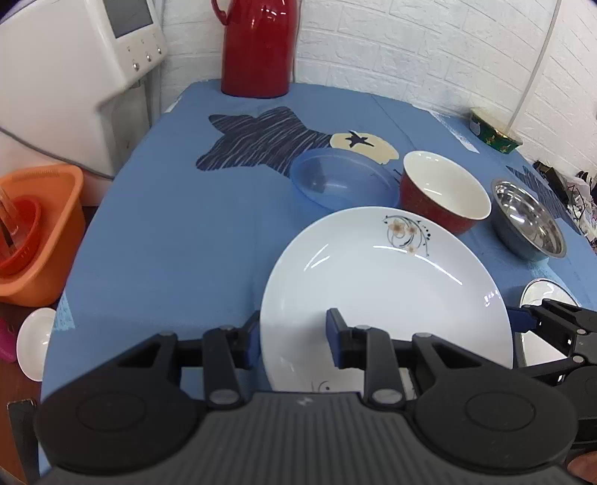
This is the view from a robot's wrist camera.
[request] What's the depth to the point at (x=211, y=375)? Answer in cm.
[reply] 6.8 centimetres.
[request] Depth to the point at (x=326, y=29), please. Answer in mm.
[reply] That's 459 millimetres.
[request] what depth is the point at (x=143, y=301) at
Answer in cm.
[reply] Roughly 18.4 centimetres.
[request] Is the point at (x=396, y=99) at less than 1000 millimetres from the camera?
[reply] yes
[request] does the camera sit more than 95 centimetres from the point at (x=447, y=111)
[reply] no
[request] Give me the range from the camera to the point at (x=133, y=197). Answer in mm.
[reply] 250 millimetres or so.
